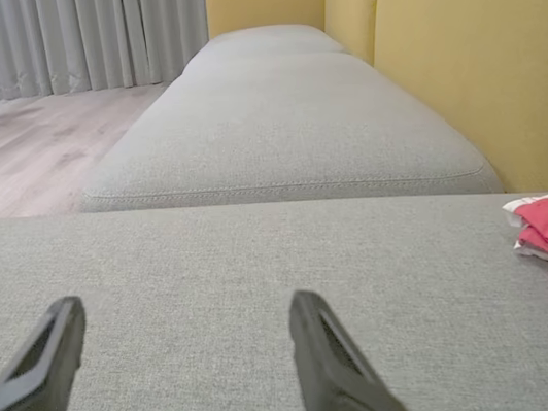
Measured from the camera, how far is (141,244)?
38.8 centimetres

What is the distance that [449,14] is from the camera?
96.7cm

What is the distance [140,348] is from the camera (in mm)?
264

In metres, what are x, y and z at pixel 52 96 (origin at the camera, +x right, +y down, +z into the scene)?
(-1.669, -0.835, 3.742)

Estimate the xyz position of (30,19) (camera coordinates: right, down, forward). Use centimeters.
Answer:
(-176.8, -136.9, 363.7)

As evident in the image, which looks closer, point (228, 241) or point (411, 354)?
point (411, 354)

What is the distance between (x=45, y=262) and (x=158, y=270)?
9.6 cm

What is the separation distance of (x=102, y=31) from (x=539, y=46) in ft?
11.693

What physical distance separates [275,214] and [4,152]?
2265 millimetres

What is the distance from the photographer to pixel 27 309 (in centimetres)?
30.1

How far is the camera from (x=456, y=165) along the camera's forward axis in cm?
68.6

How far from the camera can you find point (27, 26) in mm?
3648

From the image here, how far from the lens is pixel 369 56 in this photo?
1713 millimetres

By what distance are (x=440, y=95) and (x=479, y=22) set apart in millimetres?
171

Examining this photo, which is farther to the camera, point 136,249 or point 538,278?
point 136,249

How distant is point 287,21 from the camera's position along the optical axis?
283.3 centimetres

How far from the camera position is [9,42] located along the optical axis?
3.681 meters

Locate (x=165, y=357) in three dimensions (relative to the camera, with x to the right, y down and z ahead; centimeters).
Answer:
(-5.7, 8.1, 25.7)

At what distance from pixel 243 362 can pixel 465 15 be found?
0.804 meters

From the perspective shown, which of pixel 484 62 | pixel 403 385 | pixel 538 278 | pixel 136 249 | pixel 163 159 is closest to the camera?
pixel 403 385

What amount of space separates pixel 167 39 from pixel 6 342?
12.269ft

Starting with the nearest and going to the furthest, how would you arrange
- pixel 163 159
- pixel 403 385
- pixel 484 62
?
pixel 403 385
pixel 163 159
pixel 484 62
